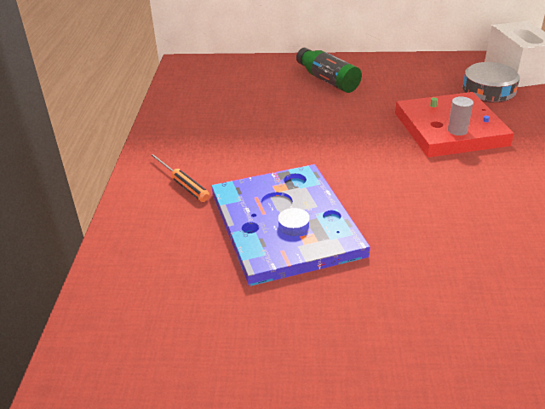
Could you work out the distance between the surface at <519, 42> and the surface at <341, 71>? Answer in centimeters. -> 29.4
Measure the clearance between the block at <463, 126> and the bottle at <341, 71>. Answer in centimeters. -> 9.7
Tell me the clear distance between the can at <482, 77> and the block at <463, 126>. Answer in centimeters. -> 1.5
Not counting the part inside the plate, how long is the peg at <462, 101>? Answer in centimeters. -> 4.6
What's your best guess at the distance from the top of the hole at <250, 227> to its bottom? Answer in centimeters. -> 1.5
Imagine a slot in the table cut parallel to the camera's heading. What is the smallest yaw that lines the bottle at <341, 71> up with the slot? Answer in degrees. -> 36
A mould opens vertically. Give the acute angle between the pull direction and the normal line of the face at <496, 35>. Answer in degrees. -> 89
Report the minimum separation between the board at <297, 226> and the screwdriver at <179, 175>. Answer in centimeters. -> 0.5
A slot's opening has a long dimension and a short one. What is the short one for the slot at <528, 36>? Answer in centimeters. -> 3.0
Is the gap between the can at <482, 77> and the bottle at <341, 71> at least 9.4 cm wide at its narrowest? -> yes
